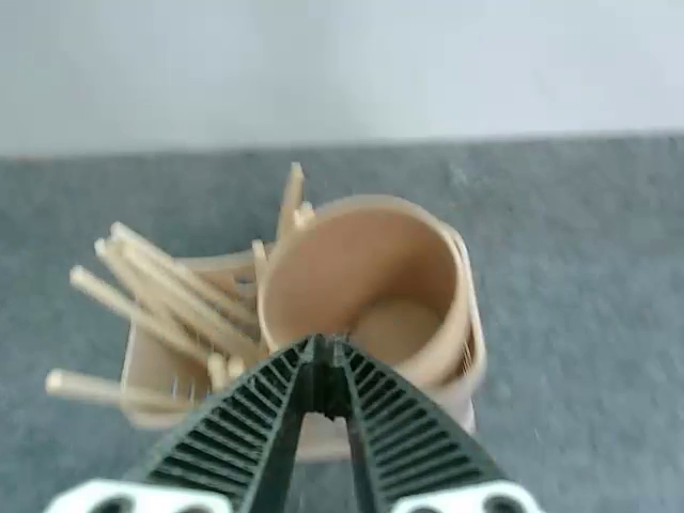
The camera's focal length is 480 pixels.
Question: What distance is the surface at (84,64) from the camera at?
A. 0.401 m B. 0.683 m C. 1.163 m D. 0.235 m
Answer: A

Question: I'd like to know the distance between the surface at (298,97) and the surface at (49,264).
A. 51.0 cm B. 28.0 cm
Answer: B

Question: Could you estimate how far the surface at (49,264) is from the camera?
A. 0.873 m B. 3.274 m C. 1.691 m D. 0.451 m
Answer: D

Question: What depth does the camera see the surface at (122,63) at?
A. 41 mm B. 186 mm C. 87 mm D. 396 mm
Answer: D

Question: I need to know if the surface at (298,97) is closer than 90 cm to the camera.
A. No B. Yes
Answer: B

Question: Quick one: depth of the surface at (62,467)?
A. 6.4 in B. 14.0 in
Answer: B

